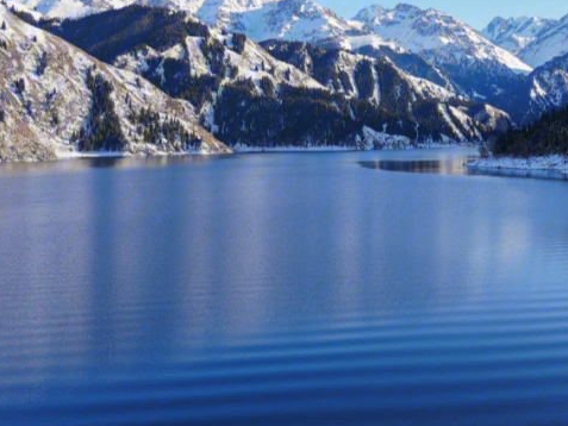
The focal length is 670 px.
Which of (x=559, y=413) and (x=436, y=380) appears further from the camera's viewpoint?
(x=436, y=380)

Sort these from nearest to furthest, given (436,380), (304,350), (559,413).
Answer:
(559,413) < (436,380) < (304,350)

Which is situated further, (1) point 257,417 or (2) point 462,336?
(2) point 462,336

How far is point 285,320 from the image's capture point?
31.5 meters

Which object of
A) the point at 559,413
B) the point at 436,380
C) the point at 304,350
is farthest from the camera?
the point at 304,350

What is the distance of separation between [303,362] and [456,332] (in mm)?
7195

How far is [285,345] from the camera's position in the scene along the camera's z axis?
90.7ft

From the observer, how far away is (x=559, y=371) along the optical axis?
22.3 metres

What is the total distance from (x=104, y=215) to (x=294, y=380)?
58.7 metres

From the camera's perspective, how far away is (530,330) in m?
27.8

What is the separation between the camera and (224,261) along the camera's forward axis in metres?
47.7

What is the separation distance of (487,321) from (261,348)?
403 inches

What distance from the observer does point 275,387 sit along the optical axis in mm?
22887

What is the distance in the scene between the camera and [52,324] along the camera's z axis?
33.1 metres

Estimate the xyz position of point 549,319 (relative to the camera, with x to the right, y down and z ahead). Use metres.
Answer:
(12.12, 4.94, 29.25)

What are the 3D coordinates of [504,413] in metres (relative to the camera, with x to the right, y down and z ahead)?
(6.52, 5.96, 19.28)

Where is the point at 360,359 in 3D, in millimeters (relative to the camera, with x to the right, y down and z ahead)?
(2941, 5495, 25284)

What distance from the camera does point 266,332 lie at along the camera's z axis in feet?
97.4

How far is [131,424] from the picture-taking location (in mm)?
20866

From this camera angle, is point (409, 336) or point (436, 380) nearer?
point (436, 380)

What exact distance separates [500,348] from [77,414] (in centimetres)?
1494

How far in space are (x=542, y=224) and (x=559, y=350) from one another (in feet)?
131

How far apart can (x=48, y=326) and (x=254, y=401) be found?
14.4 metres
